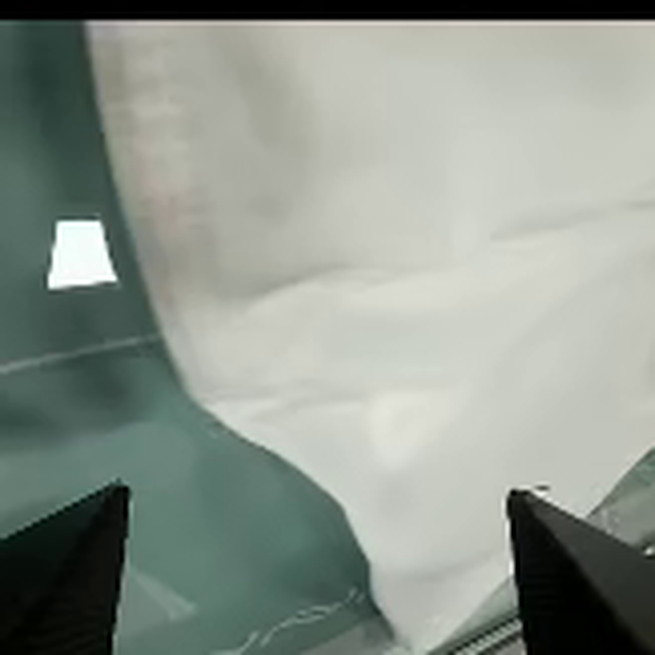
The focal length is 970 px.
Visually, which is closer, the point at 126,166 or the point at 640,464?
the point at 126,166

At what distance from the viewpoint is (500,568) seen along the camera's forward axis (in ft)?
1.10

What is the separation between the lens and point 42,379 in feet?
0.52

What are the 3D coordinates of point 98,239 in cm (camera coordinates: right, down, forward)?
(-3.5, -1.4, 14.9)

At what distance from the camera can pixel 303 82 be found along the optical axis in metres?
0.15

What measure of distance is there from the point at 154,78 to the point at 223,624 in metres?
0.15

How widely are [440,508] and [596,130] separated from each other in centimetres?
11.9

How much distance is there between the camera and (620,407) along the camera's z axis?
0.32m

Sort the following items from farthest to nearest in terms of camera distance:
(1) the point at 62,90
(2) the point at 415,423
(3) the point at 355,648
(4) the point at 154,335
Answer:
(3) the point at 355,648
(2) the point at 415,423
(4) the point at 154,335
(1) the point at 62,90

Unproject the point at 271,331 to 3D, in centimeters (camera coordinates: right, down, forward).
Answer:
(-1.1, 0.1, 18.6)

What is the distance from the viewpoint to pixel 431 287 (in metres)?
0.21

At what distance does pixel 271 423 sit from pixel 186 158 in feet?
0.23

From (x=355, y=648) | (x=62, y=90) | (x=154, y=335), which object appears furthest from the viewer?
(x=355, y=648)

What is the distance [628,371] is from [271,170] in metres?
0.18

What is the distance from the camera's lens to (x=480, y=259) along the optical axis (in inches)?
8.43

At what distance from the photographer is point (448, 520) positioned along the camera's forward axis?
28.6 cm

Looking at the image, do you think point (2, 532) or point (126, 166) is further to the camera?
point (2, 532)

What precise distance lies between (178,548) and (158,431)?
3.9 centimetres

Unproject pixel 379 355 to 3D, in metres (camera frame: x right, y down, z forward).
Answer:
(0.012, 0.006, 0.213)

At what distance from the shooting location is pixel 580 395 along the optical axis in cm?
29.3

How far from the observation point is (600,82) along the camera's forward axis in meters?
0.20

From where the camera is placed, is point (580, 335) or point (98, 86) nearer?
point (98, 86)

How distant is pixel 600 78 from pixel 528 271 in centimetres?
4.9
